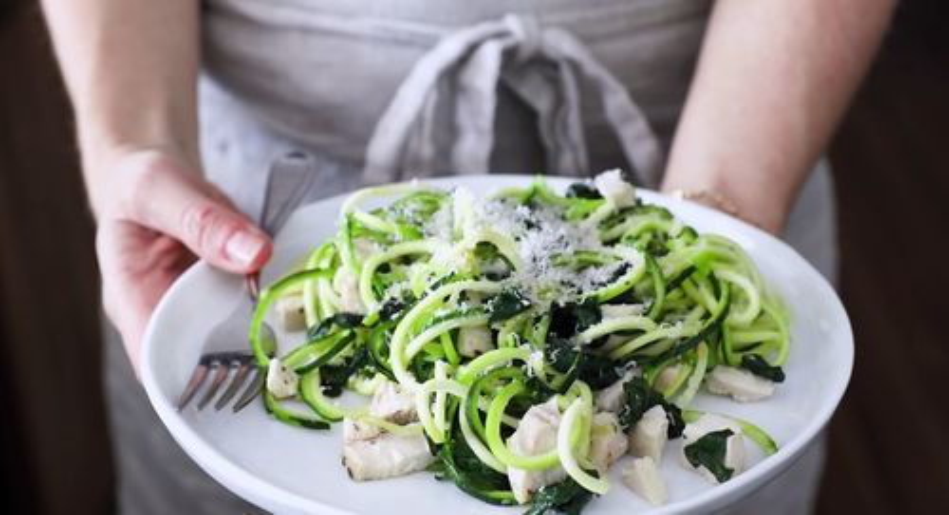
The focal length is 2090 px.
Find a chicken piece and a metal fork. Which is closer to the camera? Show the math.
Chicken piece: at (534, 445), depth ≈ 79.8 cm
Metal fork: at (234, 325), depth ≈ 89.1 cm
Compare the depths: 79.8 < 89.1
Closer: chicken piece
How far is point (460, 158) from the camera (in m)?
1.046
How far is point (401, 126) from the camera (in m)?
1.025
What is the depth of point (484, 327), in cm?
84.6
